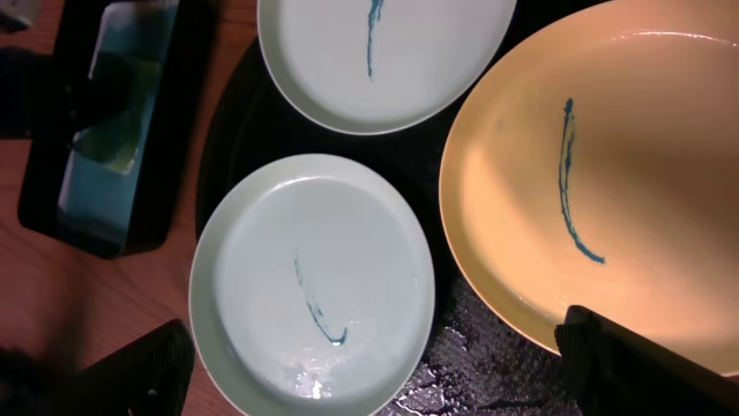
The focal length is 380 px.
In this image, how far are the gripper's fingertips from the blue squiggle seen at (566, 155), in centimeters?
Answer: 17.2 cm.
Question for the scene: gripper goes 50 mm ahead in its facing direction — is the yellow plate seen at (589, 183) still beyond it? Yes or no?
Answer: Yes.
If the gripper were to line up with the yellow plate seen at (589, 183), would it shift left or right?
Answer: Right.
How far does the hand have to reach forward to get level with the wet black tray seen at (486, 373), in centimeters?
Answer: 9.2 cm.
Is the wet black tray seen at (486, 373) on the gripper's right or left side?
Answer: Right.
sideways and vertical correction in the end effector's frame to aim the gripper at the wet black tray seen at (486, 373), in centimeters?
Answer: Right: 7.2 cm / down: 11.5 cm.
